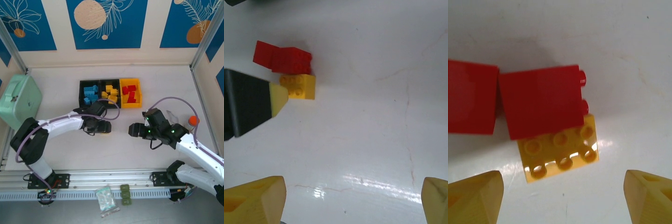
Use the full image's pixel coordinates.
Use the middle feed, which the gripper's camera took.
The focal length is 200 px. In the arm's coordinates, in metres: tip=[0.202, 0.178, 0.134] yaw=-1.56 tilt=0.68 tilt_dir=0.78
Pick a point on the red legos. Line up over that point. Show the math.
Red legos: pixel (282, 58)
Where the gripper would land: (411, 150)
Offset right in the picture ≈ -0.154 m
Offset up in the picture ≈ 0.108 m
Picture right, in the arm's axes = (cos(yaw), sin(yaw)) = (cos(-1.56), sin(-1.56)) = (0.011, -1.000)
Picture up, in the arm's axes = (-sin(yaw), cos(yaw)) = (1.000, 0.011)
Move = offset right × picture right + offset up × picture up = -0.154 × (0.011, -1.000) + 0.108 × (1.000, 0.011) = (0.106, 0.155) m
Target = tip + move = (0.202, 0.178) + (0.106, 0.155) = (0.308, 0.333) m
Distance to move = √(0.106² + 0.155²) = 0.188 m
Lined up before the move (within 0.02 m)? 0.188 ≥ 0.02, so no
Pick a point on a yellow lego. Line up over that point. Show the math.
Yellow lego: pixel (298, 87)
Where the gripper would land: (411, 150)
Offset right in the picture ≈ -0.137 m
Offset up in the picture ≈ 0.071 m
Picture right, in the arm's axes = (cos(yaw), sin(yaw)) = (cos(-1.56), sin(-1.56)) = (0.011, -1.000)
Picture up, in the arm's axes = (-sin(yaw), cos(yaw)) = (1.000, 0.011)
Move = offset right × picture right + offset up × picture up = -0.137 × (0.011, -1.000) + 0.071 × (1.000, 0.011) = (0.069, 0.138) m
Target = tip + move = (0.202, 0.178) + (0.069, 0.138) = (0.271, 0.316) m
Distance to move = √(0.069² + 0.138²) = 0.154 m
Lined up before the move (within 0.02 m)? 0.154 ≥ 0.02, so no
